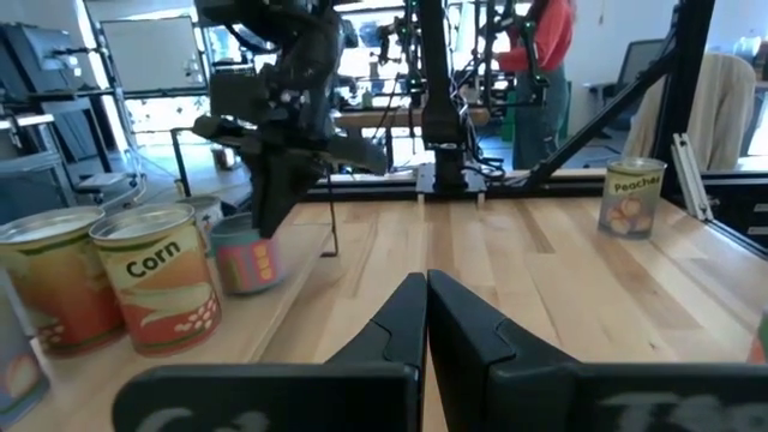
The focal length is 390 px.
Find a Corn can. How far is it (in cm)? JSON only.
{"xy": [150, 246], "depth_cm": 26.4}
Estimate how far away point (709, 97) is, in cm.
184.0
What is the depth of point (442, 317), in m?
0.085
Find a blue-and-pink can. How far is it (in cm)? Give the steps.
Location: (246, 253)
Opposite edges: (236, 215), (256, 291)
Apparent span = sqrt((256 - 236)^2 + (291 - 215)^2) = 79 px
Physical span: about 7.9 cm
Distance = focal length * physical span / apparent span = 390 * 7.9 / 79 = 39.0 cm
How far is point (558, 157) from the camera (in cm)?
66.8
